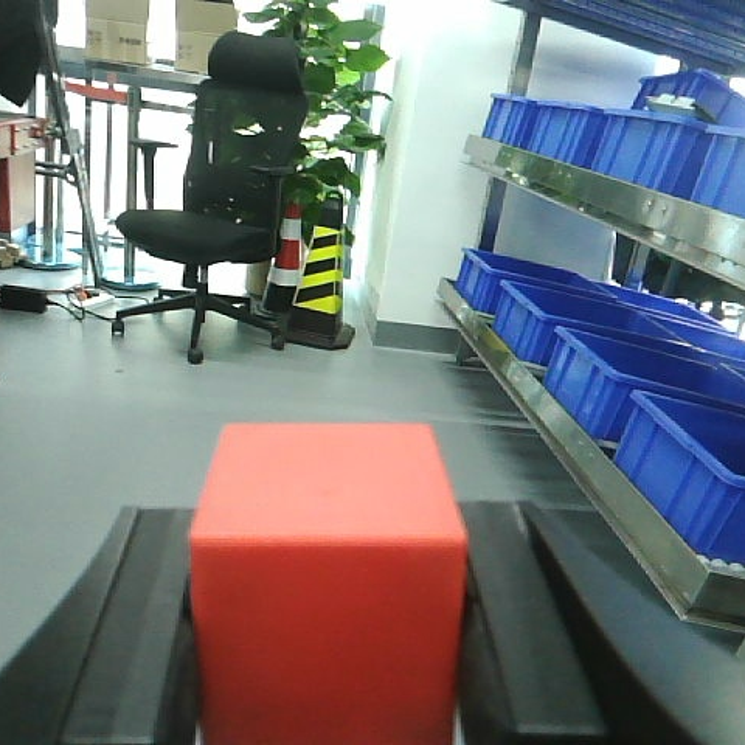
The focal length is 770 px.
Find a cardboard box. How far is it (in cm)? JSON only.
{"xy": [191, 58], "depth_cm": 335.2}
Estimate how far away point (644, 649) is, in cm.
7.5
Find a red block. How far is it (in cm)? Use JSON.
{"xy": [329, 534], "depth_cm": 8.4}
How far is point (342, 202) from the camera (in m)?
3.045
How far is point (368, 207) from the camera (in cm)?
377.2
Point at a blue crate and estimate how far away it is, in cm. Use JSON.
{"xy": [647, 148], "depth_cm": 164.5}
